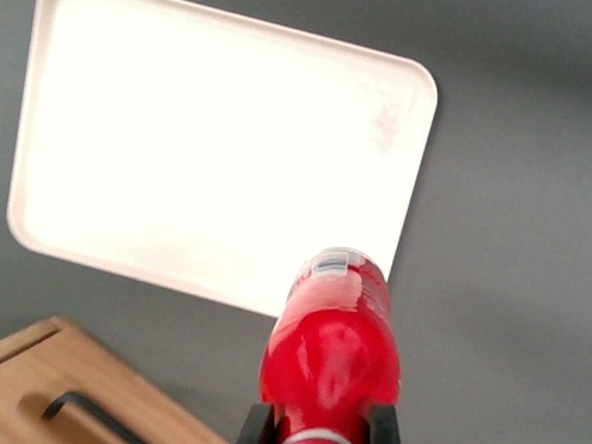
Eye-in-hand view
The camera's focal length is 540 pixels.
Give the pixel coordinates of the coke bottle.
x=325, y=360
Camera distance of the point at x=440, y=205? Roughly is fine. Spell it out.
Fifty-one centimetres.
How far are the point at x=87, y=363 and the point at x=211, y=142 from each other? Roughly is fine. Spell it out.
Twenty-five centimetres.
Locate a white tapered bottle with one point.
Not visible.
